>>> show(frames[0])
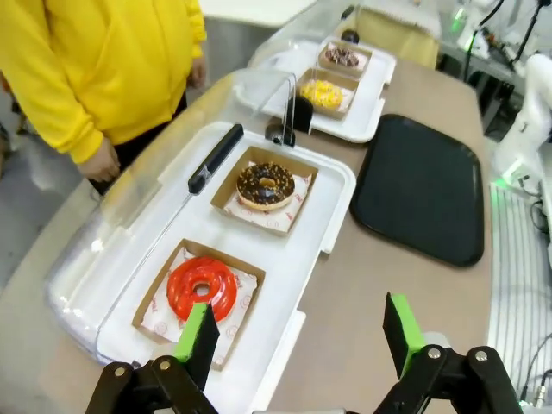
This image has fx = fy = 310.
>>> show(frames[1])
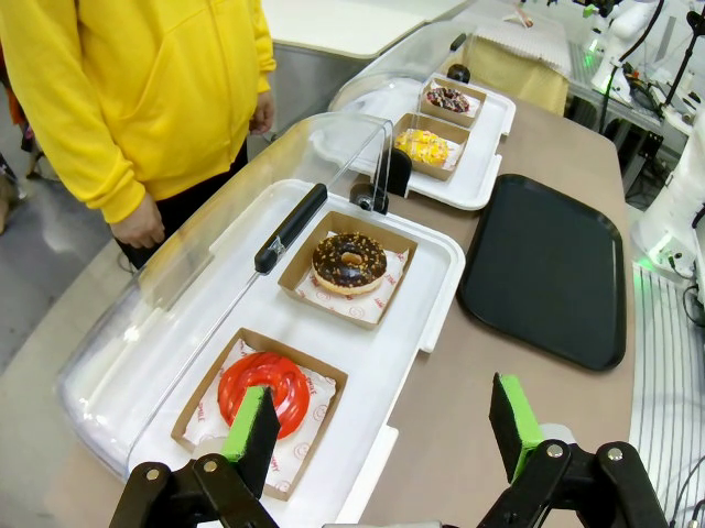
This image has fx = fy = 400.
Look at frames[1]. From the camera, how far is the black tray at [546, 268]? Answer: About 55.5cm
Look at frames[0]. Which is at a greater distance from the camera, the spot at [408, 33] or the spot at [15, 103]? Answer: The spot at [15, 103]
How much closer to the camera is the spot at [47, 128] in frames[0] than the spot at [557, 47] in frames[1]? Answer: 89.4cm
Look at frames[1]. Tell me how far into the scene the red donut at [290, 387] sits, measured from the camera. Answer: About 37.5cm
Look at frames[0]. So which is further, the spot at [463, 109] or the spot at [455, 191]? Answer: The spot at [463, 109]
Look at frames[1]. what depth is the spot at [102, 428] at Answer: About 22.1cm
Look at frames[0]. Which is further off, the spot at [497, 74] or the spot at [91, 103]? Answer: The spot at [497, 74]
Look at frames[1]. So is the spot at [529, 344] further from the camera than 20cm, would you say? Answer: Yes
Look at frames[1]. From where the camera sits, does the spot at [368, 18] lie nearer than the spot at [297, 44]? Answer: No
